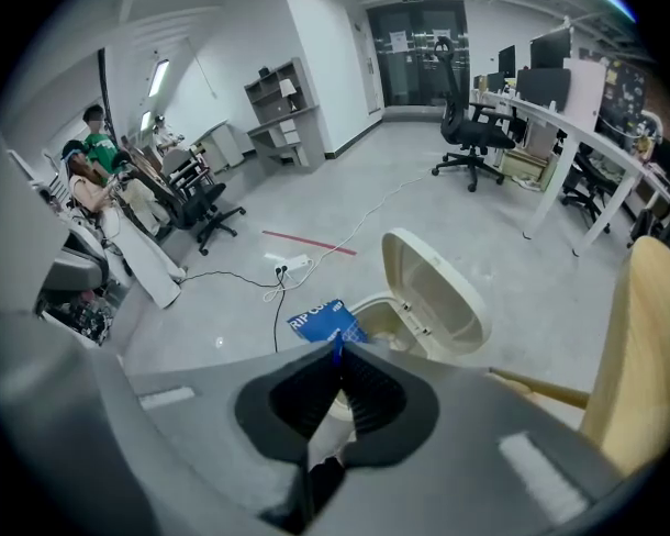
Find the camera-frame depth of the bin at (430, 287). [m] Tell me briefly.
0.18 m, roughly.
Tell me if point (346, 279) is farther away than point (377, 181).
no
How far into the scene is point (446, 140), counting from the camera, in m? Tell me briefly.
Approximately 0.98 m.
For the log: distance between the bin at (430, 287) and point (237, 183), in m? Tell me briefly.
2.75 m or so.
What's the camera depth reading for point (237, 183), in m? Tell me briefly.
Maybe 2.08 m.
